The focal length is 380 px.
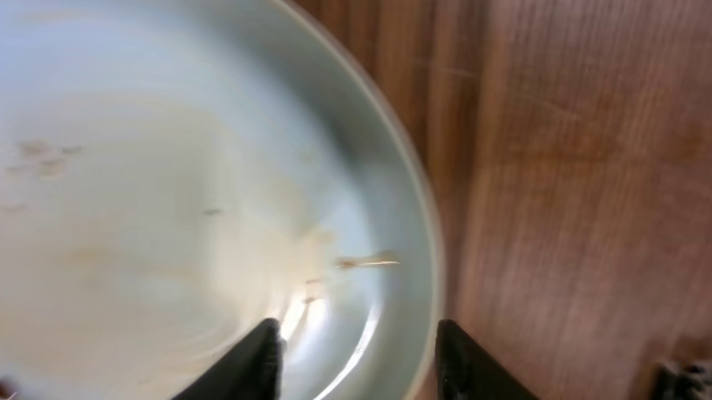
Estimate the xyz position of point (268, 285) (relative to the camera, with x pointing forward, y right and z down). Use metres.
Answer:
(0.129, -0.030, 0.029)

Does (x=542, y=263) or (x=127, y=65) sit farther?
(x=542, y=263)

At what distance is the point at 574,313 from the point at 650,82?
8.4cm

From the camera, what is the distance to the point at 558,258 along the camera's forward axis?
135 mm

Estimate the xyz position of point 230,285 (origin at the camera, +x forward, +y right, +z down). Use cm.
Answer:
(12.7, -4.2, 2.9)

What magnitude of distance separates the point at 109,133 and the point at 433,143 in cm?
9.9

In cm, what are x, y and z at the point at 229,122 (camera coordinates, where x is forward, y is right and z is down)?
(11.5, -3.8, -2.3)

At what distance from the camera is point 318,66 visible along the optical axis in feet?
0.365

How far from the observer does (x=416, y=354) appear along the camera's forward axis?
14.3 cm

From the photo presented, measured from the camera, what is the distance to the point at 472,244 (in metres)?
0.132

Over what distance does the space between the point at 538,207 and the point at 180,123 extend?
0.119 metres

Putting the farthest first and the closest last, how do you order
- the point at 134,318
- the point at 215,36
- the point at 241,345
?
the point at 134,318 > the point at 215,36 > the point at 241,345

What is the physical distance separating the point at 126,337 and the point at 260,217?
0.067 metres

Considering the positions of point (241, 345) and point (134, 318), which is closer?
point (241, 345)

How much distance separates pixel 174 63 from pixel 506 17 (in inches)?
3.85

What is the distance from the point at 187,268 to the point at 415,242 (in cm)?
7.6

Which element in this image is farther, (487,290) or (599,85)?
(487,290)

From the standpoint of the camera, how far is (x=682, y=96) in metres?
0.118

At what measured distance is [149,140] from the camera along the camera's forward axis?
11.4 cm

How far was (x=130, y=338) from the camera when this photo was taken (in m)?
0.134

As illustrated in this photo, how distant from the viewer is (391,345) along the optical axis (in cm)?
14.0

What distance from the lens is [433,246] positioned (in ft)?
0.430

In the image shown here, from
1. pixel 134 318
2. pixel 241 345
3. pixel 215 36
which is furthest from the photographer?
pixel 134 318
